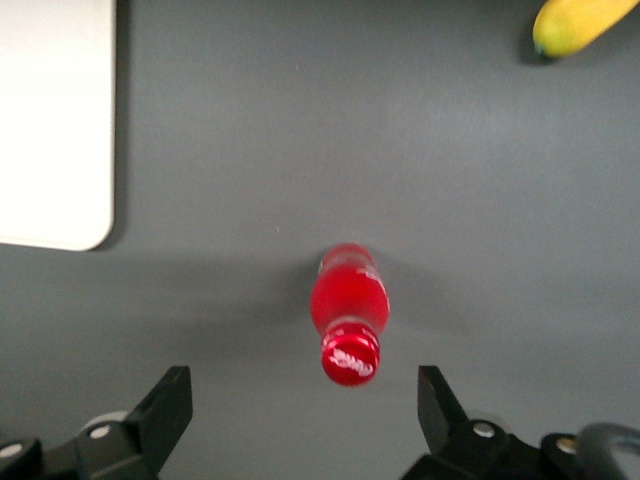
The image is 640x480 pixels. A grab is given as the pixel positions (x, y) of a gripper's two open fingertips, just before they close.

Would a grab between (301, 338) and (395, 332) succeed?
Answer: Yes

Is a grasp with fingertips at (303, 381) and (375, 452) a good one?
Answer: No

